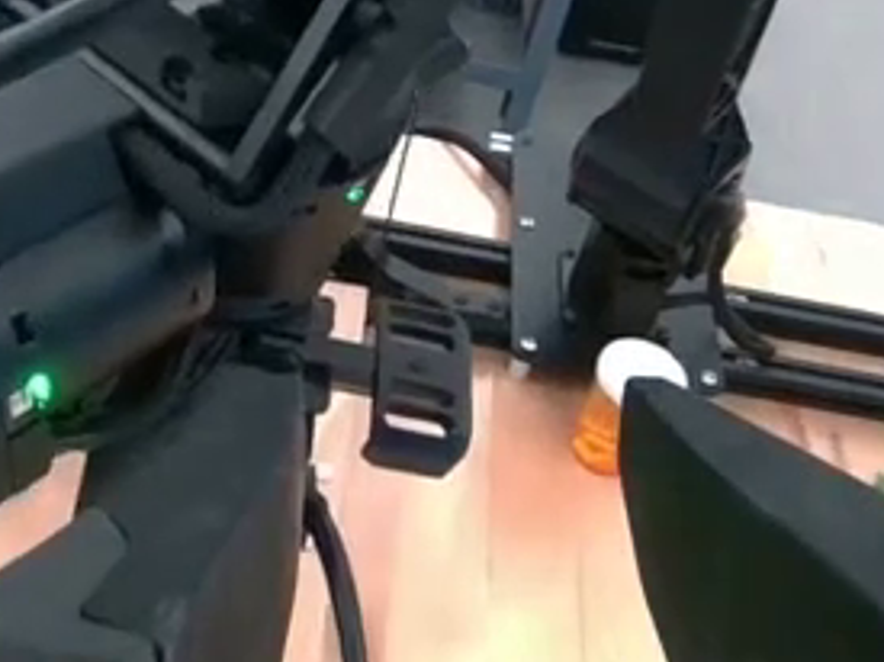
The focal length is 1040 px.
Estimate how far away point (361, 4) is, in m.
0.184
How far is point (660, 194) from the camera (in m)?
0.517
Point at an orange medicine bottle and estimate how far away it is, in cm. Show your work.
Position in the image: (596, 445)
Edges: (575, 454), (659, 348)
Apparent size = sqrt((659 - 575)**2 + (454 - 348)**2) = 135 px
Real size ~ 7.6 cm
Depth = focal length * real size / apparent size = 1040 * 7.6 / 135 = 58.5 cm
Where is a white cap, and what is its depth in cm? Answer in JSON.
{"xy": [638, 351], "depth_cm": 54.5}
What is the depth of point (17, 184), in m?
0.184
